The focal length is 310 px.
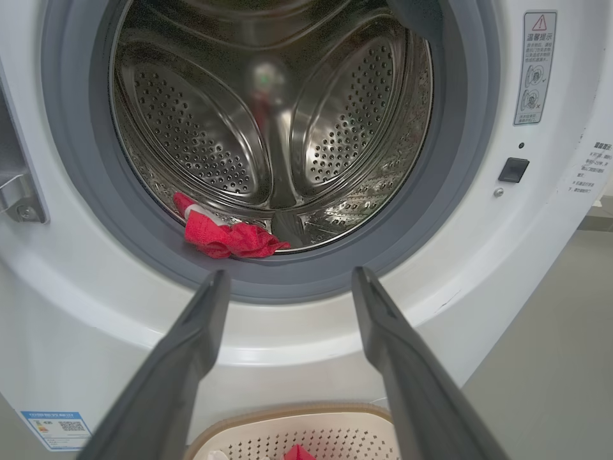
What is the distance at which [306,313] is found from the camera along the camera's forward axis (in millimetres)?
353

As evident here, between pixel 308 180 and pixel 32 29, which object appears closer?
pixel 32 29

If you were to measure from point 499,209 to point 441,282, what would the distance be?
0.098 m

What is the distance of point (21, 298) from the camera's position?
26.0 centimetres

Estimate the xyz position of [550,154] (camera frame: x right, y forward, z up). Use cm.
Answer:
(21.4, 27.1, 6.6)

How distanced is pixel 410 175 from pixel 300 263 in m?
0.151

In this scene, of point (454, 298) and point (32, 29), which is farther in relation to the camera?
point (454, 298)

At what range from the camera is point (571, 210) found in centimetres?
29.6

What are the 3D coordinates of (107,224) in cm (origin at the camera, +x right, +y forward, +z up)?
(-16.3, 25.0, 0.4)

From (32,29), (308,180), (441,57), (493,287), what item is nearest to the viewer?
(32,29)

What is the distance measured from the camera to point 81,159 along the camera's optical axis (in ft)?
0.715

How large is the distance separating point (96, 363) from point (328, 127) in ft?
1.582

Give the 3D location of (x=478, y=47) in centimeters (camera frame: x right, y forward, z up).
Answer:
(12.1, 21.5, 12.8)

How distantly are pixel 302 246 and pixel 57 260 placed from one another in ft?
0.800

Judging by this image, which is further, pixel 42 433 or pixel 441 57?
pixel 42 433

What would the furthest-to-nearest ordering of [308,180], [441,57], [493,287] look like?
[308,180]
[493,287]
[441,57]

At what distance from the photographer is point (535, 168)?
0.923 feet

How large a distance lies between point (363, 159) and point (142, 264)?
0.446 meters

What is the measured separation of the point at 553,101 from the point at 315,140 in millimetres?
377

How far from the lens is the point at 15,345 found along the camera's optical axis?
0.292 metres

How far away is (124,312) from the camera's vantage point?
30.5 cm

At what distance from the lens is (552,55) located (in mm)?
227

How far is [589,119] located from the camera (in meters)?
0.243
